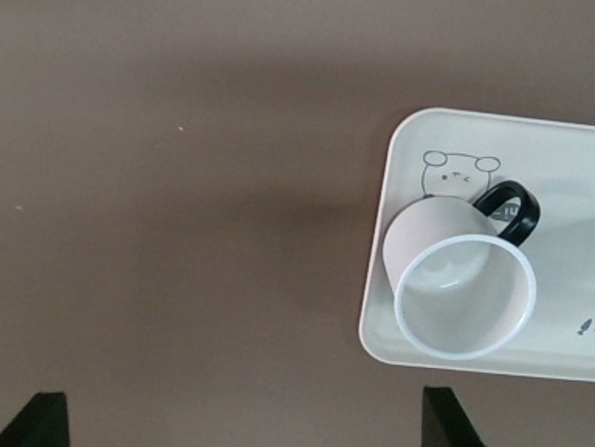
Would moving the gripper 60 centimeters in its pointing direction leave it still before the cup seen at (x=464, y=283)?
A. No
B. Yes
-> A. No
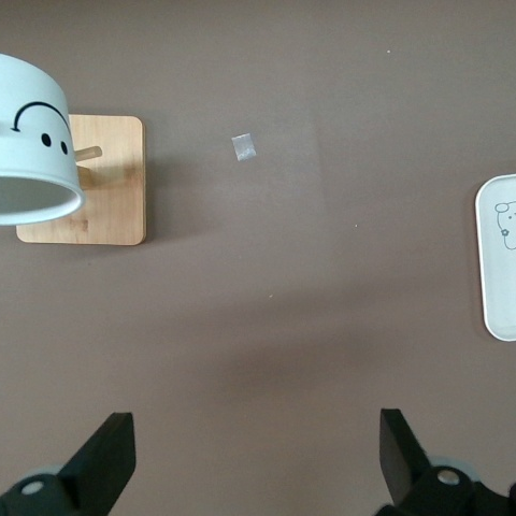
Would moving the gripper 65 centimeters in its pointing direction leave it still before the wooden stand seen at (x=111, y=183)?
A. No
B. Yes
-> A. No
